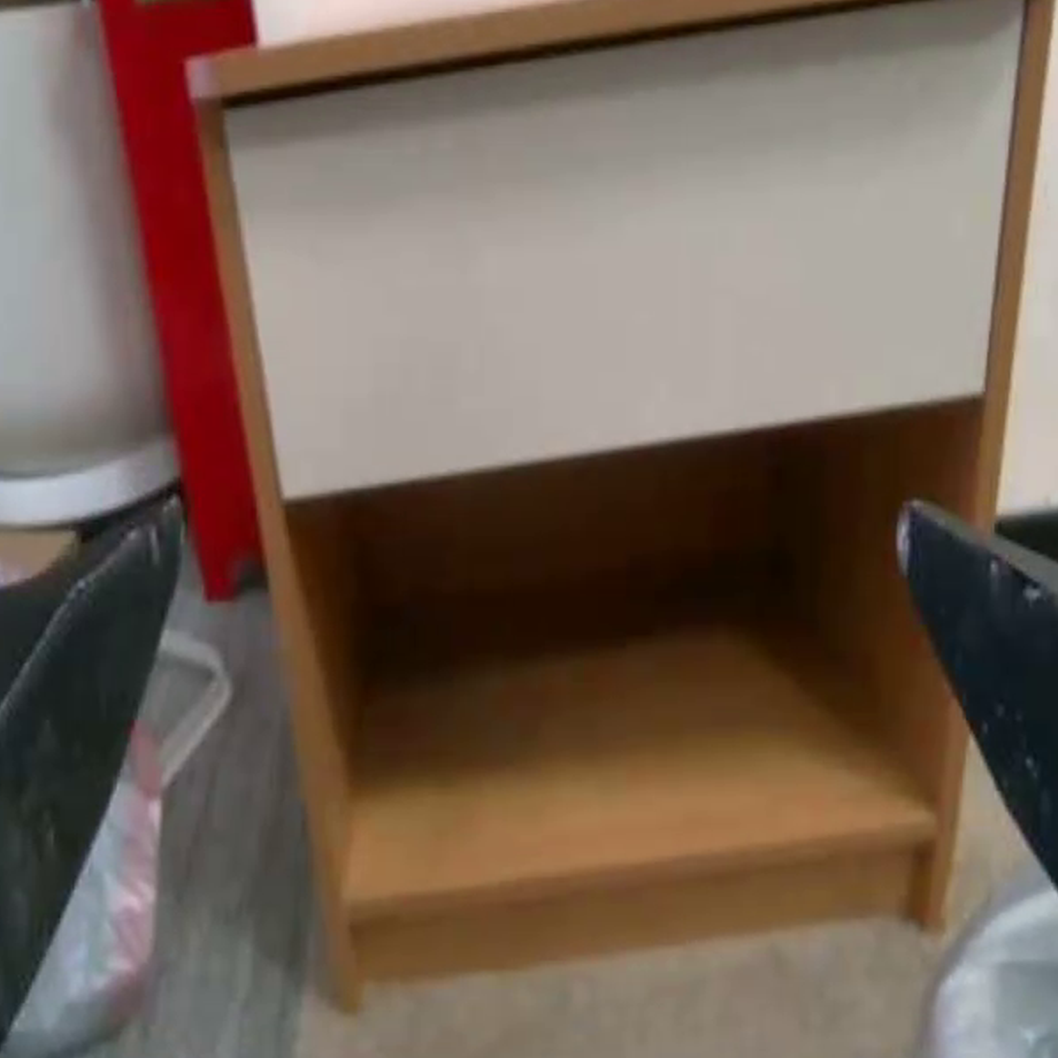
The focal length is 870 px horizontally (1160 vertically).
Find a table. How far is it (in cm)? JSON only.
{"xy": [627, 227], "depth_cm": 40.8}
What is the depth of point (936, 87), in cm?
38.7
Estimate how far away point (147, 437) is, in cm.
108.7
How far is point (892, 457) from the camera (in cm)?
55.1
